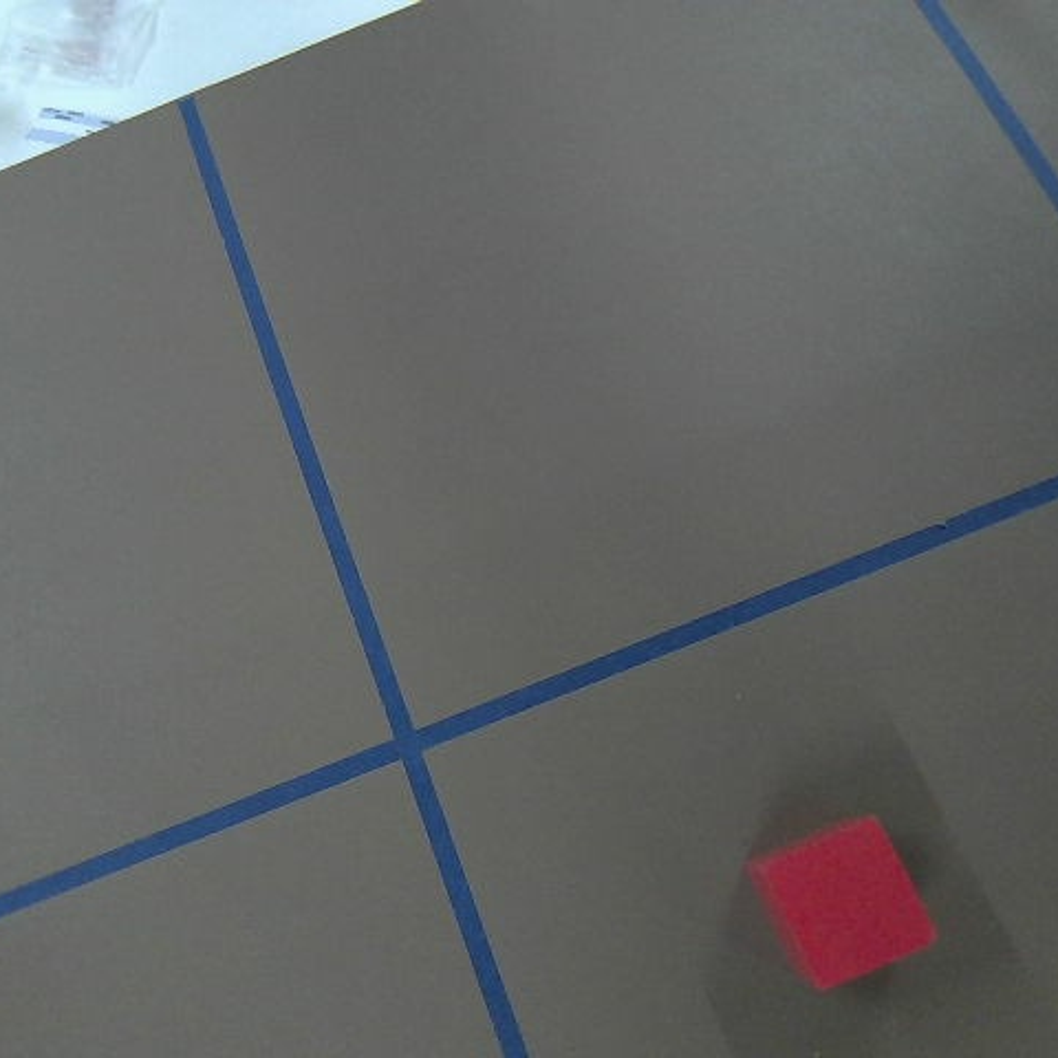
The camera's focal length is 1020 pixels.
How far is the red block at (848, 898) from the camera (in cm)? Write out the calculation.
True size ≈ 5.2 cm
Edges: (781, 932), (905, 870)
Size in the image = sqrt((905 - 781)^2 + (932 - 870)^2) = 139 px
Depth = focal length * true size / size in the image = 1020 * 5.2 / 139 = 38.2 cm
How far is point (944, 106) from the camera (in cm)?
53.1
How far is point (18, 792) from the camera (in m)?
0.49
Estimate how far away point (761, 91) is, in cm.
54.7
